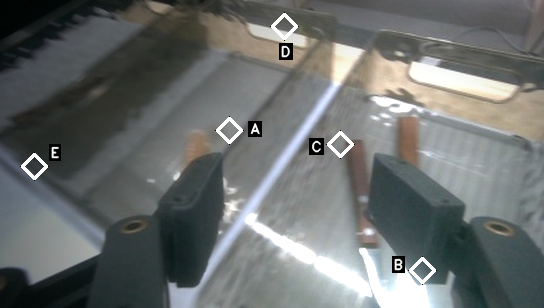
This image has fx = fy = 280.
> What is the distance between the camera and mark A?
approximately 30.1 centimeters
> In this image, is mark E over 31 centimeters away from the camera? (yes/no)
no
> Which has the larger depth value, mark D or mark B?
mark D
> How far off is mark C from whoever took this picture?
approximately 26.5 centimeters
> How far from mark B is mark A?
approximately 25.0 centimeters
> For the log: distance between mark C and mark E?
approximately 25.4 centimeters
